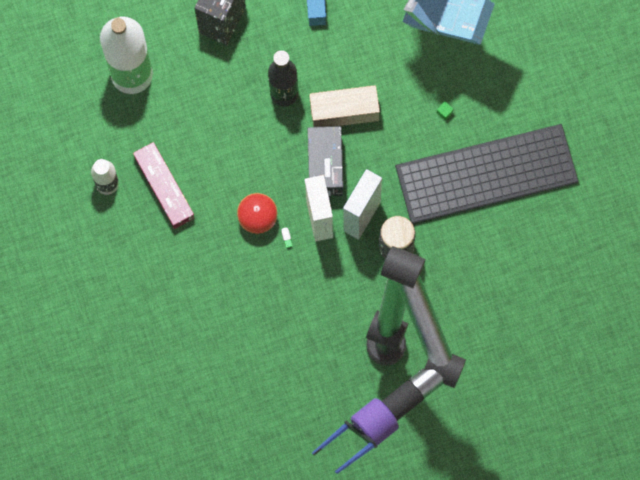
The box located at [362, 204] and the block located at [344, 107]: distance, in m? Roughly 0.3 m in a straight line.
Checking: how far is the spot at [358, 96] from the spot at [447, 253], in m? Approximately 0.4 m.
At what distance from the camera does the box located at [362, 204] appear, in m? The camera is 4.9 m from the box located at [362, 204].
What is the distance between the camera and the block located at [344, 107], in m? 5.0 m or so.
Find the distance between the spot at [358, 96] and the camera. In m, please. Its depth is about 5.1 m.
